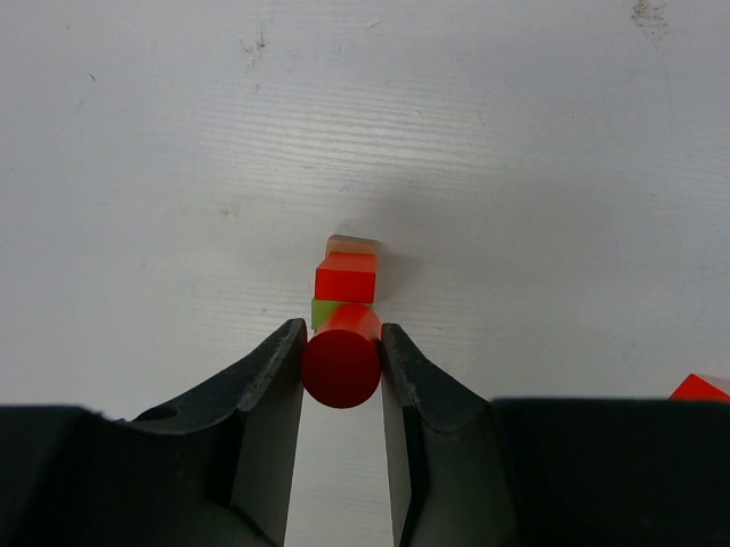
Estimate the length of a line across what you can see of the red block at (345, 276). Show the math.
Actual span ≈ 2.4 cm
Edges: (316, 275), (375, 279)
Span in pixels = √((375 - 316)² + (279 - 275)²) = 59 px
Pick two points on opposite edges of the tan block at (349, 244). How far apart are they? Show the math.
Actual span ≈ 2.8 cm
Edges: (326, 245), (376, 244)
Span in pixels = √((376 - 326)² + (245 - 244)²) = 50 px
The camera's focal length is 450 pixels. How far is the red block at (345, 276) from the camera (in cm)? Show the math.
Depth = focal length × actual span / span in pixels = 450 × 2.4 / 59 = 18.3 cm
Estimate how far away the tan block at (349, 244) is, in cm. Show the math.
Depth = focal length × actual span / span in pixels = 450 × 2.8 / 50 = 25.2 cm
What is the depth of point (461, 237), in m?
0.244
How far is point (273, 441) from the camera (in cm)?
9.1
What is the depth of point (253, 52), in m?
0.232
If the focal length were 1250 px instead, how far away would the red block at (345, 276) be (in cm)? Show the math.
Depth = focal length × actual span / span in pixels = 1250 × 2.4 / 59 = 50.8 cm
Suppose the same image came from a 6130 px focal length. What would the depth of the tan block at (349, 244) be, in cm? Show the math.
Depth = focal length × actual span / span in pixels = 6130 × 2.8 / 50 = 343.3 cm
